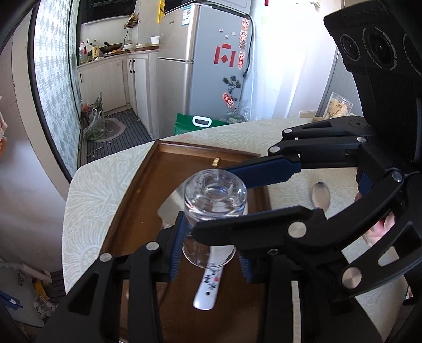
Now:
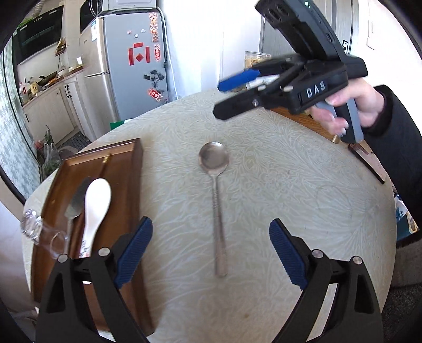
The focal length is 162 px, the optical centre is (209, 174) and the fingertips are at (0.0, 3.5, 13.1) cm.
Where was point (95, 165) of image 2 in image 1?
[198, 163]
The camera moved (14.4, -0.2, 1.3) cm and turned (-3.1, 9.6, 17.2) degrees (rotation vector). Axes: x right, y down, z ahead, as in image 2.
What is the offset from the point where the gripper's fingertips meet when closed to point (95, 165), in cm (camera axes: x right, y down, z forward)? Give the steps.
In image 1: (198, 163)
Lens distortion: too large to triangulate
Depth: about 23.2 cm
Right of the camera: about -20.0 cm
Down from the camera: about -1.7 cm
Offset = (right, down, depth) - fingertips = (-20.0, -1.7, 23.2) - (0.0, 3.5, 13.1) = (-20.0, -5.2, 10.1) cm
Between the fingers? no
